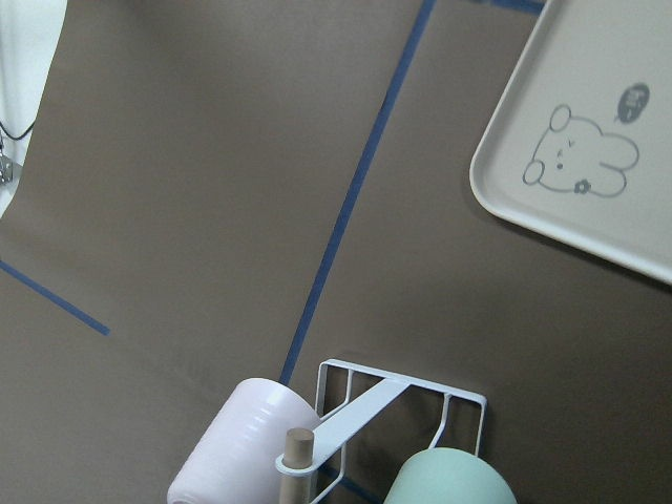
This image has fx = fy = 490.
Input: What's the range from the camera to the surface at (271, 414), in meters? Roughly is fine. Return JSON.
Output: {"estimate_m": 0.30}
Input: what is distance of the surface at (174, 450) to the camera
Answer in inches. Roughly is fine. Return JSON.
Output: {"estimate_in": 19}
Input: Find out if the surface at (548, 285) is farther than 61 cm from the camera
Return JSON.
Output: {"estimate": false}
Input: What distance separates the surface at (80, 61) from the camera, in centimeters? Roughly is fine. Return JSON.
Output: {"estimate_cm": 53}
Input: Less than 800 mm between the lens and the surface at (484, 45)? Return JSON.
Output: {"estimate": true}
